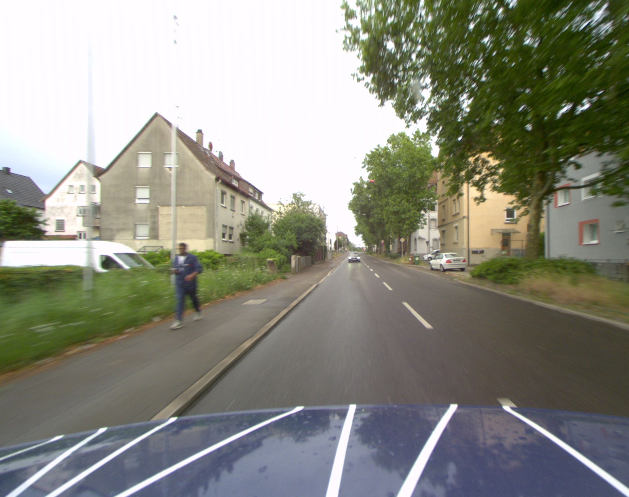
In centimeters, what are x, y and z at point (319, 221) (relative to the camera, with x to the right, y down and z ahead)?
(71, -247, 2759)

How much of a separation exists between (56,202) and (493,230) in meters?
48.7

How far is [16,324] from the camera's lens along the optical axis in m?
5.65

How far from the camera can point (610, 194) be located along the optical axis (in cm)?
785

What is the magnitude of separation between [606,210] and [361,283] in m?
14.8

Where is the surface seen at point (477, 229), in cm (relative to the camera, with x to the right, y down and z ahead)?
(1748, -207, 2977)

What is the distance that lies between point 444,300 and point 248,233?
2059 centimetres

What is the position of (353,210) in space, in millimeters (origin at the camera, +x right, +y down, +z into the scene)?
(7697, -7002, 54937)

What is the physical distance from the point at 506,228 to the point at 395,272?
55.1ft

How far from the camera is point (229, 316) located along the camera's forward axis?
7854mm

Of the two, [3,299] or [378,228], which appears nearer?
[3,299]

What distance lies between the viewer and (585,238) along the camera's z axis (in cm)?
1666

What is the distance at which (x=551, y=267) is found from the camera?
8854 millimetres

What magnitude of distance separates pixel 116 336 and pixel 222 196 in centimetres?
2233

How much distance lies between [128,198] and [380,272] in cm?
2038

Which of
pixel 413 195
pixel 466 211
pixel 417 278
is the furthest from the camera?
pixel 413 195

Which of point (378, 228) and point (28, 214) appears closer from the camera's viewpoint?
point (28, 214)

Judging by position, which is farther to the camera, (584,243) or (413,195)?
(413,195)

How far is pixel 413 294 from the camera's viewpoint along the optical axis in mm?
10822

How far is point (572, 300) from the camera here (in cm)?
644

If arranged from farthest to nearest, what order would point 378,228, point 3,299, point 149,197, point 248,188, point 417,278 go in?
1. point 378,228
2. point 248,188
3. point 149,197
4. point 417,278
5. point 3,299

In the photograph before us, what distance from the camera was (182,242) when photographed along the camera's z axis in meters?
24.8

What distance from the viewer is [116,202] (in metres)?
25.7
